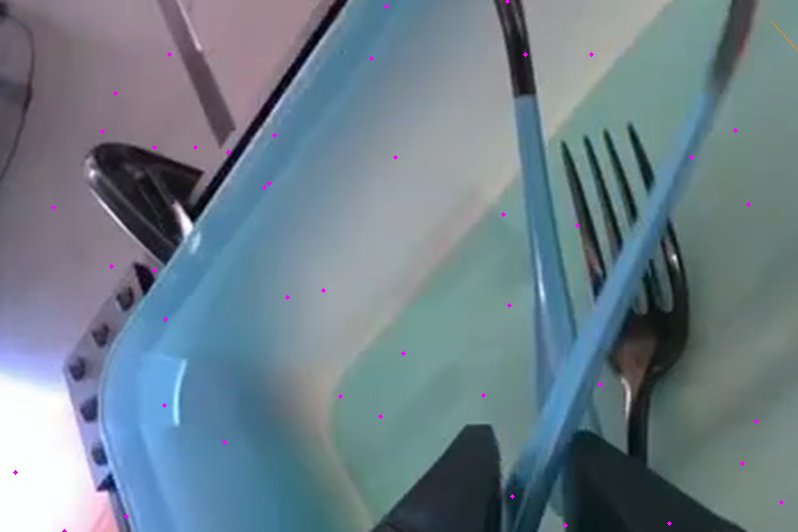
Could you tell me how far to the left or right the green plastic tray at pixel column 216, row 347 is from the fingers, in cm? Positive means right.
-7.7
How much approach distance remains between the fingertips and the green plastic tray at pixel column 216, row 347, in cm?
9.0
